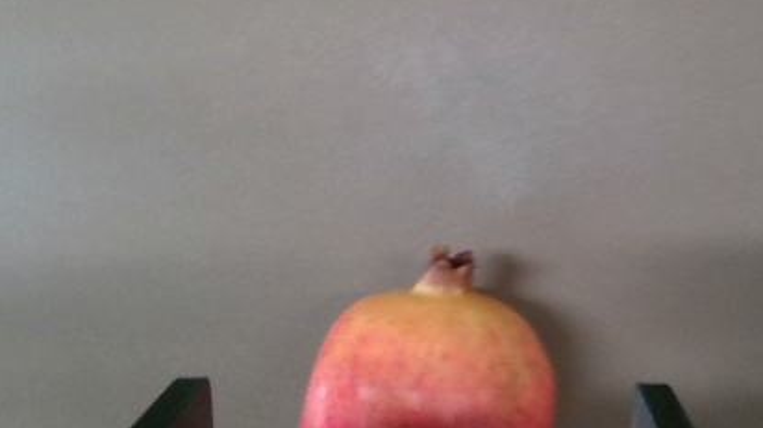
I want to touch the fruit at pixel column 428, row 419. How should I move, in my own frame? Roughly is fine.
0 centimeters left, then 2 centimeters down, then 2 centimeters forward
